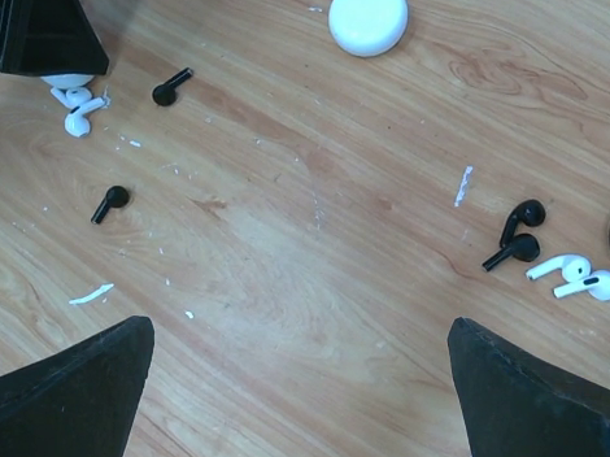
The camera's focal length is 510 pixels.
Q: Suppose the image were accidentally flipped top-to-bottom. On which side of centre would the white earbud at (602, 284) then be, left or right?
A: Right
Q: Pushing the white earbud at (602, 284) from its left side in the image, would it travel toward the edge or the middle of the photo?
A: The edge
